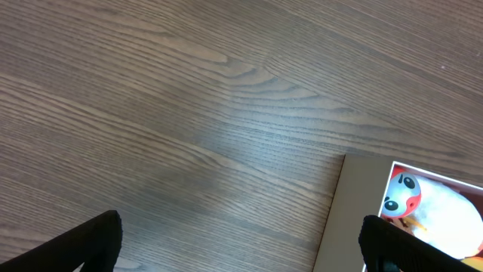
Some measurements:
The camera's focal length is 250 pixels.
What's the fingertip-to-target distance if the target is the white duck plush seen at (443, 219)? (in metres) around 0.316 m
